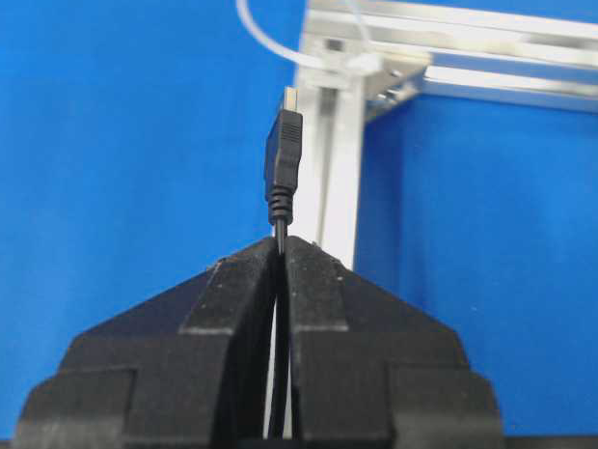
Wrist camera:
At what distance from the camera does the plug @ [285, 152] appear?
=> The plug @ [285, 152] sits about 166 mm away.
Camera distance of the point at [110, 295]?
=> I'd say 237 mm.
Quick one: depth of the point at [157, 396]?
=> I'd estimate 69 mm.
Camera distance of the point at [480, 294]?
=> Maybe 237 mm.
